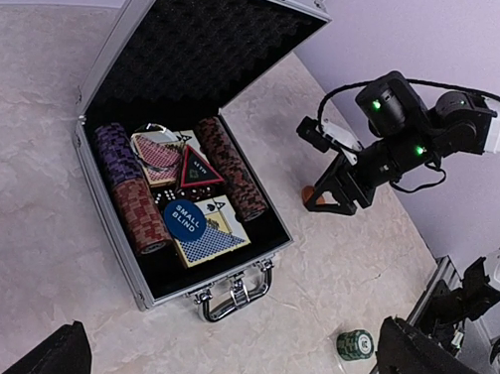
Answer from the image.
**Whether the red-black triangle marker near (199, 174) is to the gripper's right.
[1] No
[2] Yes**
[1]

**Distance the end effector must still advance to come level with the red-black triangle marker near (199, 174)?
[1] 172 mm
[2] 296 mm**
[2]

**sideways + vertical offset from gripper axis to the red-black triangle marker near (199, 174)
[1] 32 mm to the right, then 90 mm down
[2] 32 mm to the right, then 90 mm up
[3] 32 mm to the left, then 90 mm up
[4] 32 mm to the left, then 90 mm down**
[4]

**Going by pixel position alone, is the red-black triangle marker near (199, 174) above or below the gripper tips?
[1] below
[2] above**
[2]

